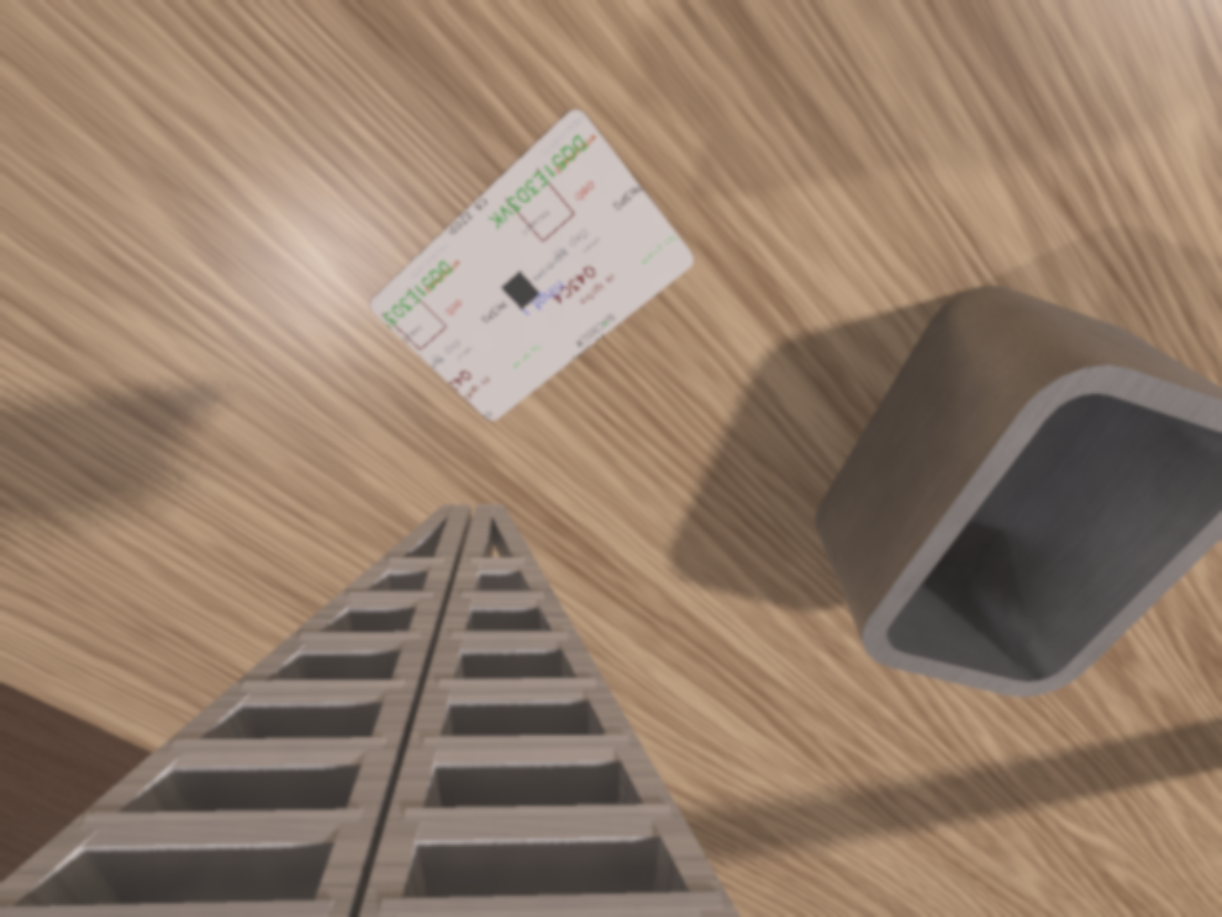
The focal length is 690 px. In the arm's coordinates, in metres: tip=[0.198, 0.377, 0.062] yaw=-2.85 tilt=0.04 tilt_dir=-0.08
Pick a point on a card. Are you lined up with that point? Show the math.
Card: at (535, 270)
Going straight down, the gripper lands at: (533, 304)
Gap right in the picture ≈ 0.001 m
Gap up in the picture ≈ 0.010 m
Picture right, in the arm's axes = (cos(yaw), sin(yaw)) = (cos(-2.85), sin(-2.85)) = (-0.958, -0.287)
Picture up, in the arm's axes = (-sin(yaw), cos(yaw)) = (0.287, -0.958)
Move = gap right × picture right + gap up × picture up = 0.001 × (-0.958, -0.287) + 0.010 × (0.287, -0.958) = (0.002, -0.010) m
Goal = tip + move = (0.198, 0.377) + (0.002, -0.010) = (0.200, 0.367) m
Distance to move = √(0.002² + (-0.010)²) = 0.010 m
Lined up (within 0.02 m)? 0.010 < 0.02, so yes
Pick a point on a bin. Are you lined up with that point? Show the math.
Bin: at (1051, 514)
Going straight down, the gripper lands at: (533, 304)
Gap right in the picture ≈ 0.177 m
Gap up in the picture ≈ -0.066 m
Picture right, in the arm's axes = (cos(yaw), sin(yaw)) = (cos(-2.85), sin(-2.85)) = (-0.958, -0.287)
Picture up, in the arm's axes = (-sin(yaw), cos(yaw)) = (0.287, -0.958)
Move = gap right × picture right + gap up × picture up = 0.177 × (-0.958, -0.287) + (-0.066) × (0.287, -0.958) = (-0.189, 0.012) m
Goal = tip + move = (0.198, 0.377) + (-0.189, 0.012) = (0.009, 0.389) m
Distance to move = √((-0.189)² + 0.012²) = 0.189 m
Lined up (within 0.02 m)? 0.189 ≥ 0.02, so no
